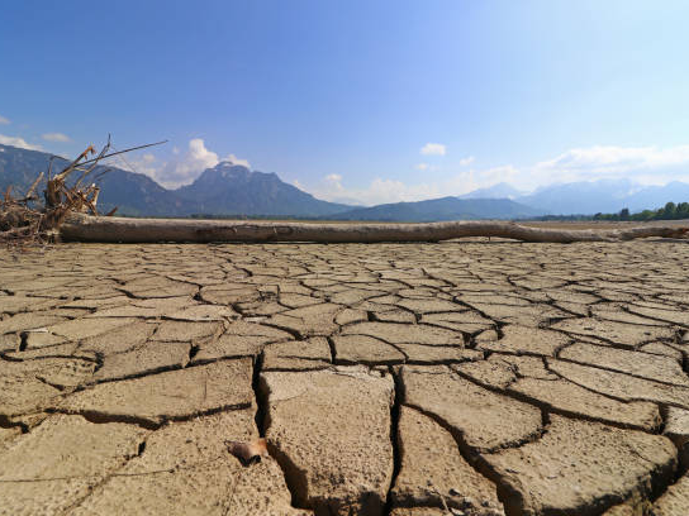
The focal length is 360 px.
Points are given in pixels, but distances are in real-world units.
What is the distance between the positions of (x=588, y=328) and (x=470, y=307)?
1.73ft

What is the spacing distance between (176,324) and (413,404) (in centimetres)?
112

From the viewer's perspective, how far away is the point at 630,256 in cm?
422

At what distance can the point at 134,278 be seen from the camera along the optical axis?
255cm

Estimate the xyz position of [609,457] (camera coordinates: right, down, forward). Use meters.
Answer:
(0.59, 0.44, 0.78)

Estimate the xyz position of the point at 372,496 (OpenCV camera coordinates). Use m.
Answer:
(0.05, 0.45, 0.67)

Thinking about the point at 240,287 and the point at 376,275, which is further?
the point at 376,275

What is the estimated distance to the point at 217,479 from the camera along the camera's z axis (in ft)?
2.33

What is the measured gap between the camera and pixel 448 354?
1.31 meters

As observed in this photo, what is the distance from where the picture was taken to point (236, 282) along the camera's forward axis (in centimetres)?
248

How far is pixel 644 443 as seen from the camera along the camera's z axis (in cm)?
82

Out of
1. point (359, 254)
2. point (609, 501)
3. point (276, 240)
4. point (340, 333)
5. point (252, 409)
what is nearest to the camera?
point (609, 501)

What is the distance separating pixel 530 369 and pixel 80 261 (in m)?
3.69

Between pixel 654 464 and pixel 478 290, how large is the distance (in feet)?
5.24

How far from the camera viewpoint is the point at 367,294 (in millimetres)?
2206

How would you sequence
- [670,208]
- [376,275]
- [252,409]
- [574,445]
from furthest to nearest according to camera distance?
1. [670,208]
2. [376,275]
3. [252,409]
4. [574,445]

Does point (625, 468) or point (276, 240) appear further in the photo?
point (276, 240)

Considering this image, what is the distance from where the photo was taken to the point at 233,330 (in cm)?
152

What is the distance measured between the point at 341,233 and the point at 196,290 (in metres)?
3.31

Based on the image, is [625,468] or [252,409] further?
[252,409]

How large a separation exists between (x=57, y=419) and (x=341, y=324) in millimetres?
1010

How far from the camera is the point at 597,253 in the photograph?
4485 millimetres

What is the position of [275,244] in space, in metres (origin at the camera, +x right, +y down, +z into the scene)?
(-0.98, -0.18, 5.09)
